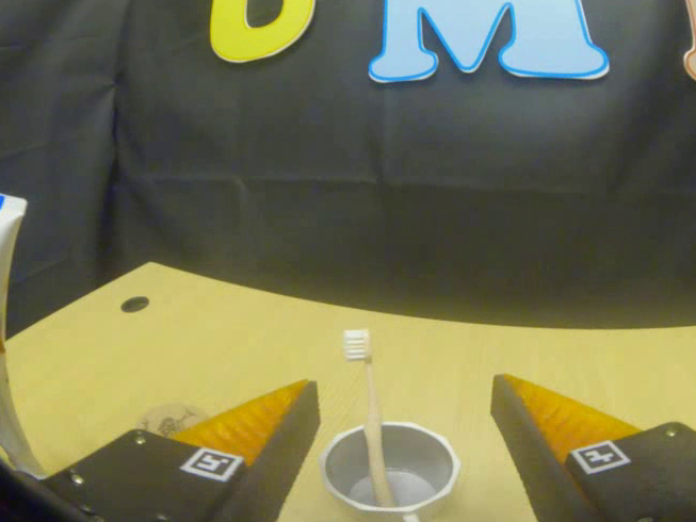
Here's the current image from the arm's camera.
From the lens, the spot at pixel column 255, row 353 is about 0.406 meters away.
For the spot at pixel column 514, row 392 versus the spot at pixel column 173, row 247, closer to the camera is the spot at pixel column 514, row 392.
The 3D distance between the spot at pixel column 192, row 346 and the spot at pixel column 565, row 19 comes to 0.710 meters.
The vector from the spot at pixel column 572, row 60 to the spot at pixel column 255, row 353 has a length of 0.596 meters.
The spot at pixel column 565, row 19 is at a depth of 0.273 meters.
